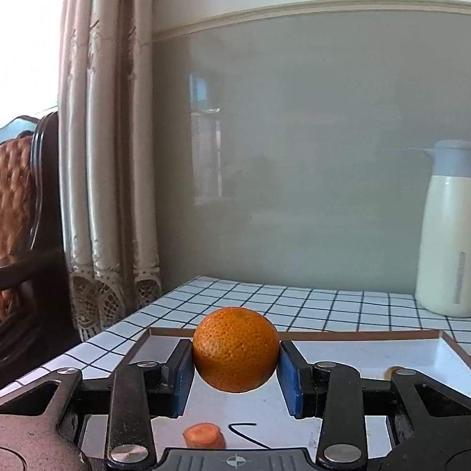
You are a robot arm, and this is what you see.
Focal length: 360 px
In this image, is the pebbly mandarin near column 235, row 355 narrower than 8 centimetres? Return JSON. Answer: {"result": true}
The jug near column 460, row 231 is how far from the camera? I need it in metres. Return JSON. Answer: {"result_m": 0.461}
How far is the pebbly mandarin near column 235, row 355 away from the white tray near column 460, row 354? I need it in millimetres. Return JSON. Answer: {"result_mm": 290}
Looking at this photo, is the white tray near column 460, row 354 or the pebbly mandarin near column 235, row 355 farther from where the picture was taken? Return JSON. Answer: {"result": "white tray"}
